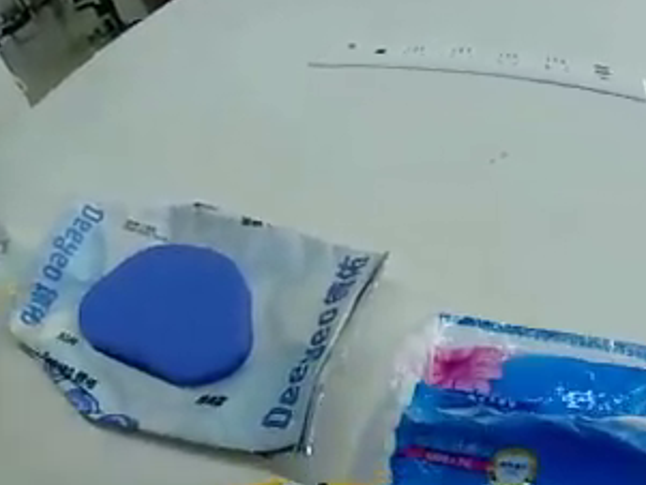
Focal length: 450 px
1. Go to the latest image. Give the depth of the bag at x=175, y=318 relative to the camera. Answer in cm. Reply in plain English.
It's about 21.1 cm away.
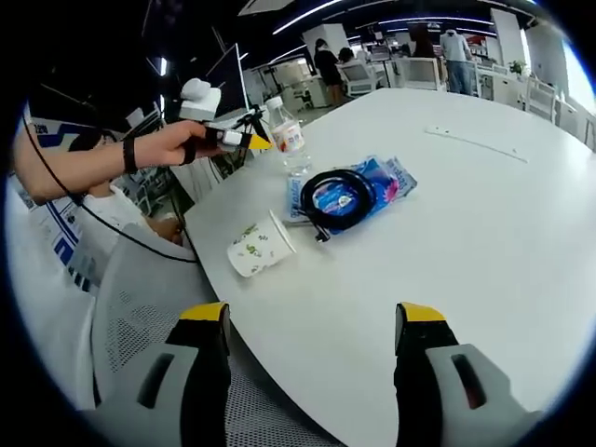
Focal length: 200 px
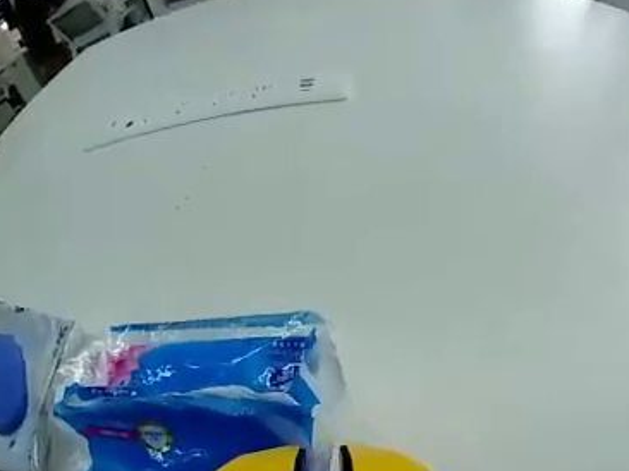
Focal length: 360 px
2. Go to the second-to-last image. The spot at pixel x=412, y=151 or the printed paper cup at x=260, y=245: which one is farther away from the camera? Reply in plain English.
Probably the spot at pixel x=412, y=151.
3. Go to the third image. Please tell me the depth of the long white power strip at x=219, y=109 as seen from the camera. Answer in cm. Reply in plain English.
Somewhere near 32.5 cm.
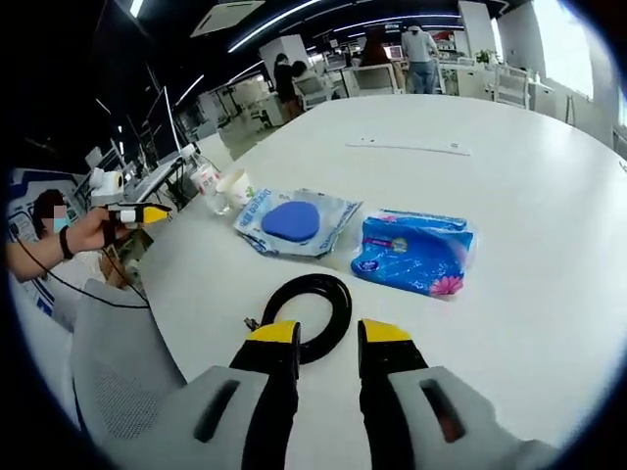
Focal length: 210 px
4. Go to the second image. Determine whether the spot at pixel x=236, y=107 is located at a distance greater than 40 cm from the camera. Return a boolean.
true
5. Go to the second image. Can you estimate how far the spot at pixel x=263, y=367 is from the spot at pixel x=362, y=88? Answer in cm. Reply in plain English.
They're about 310.6 cm apart.
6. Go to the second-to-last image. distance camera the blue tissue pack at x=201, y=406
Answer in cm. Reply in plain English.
Close to 13.0 cm.
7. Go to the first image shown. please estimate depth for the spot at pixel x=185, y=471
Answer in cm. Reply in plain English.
16.7 cm from the camera.
